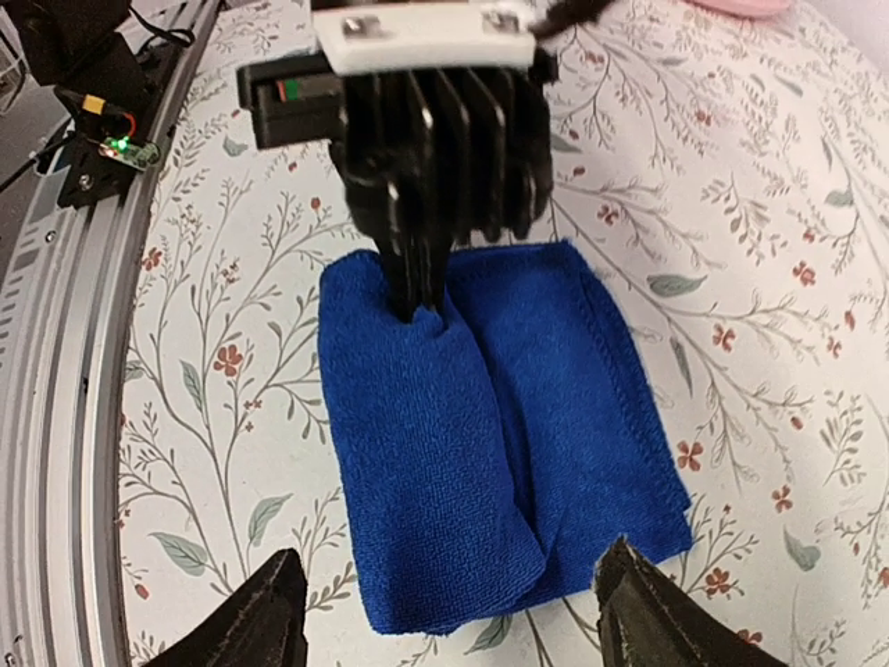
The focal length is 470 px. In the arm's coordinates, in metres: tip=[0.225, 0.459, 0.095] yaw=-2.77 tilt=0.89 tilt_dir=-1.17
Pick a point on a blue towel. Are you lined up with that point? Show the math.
Blue towel: at (570, 459)
Spot straight below the gripper: (457, 565)
Offset right in the picture ≈ 0.043 m
Offset up in the picture ≈ 0.036 m
Picture right, in the arm's axes = (cos(yaw), sin(yaw)) = (cos(-2.77), sin(-2.77)) = (-0.932, -0.363)
Picture up, in the arm's axes = (-sin(yaw), cos(yaw)) = (0.363, -0.932)
Move = offset right × picture right + offset up × picture up = 0.043 × (-0.932, -0.363) + 0.036 × (0.363, -0.932) = (-0.027, -0.049) m
Target = tip + move = (0.225, 0.459) + (-0.027, -0.049) = (0.198, 0.410) m
Length of the move = √((-0.027)² + (-0.049)²) = 0.056 m
Lined up (within 0.02 m)? 0.056 ≥ 0.02, so no
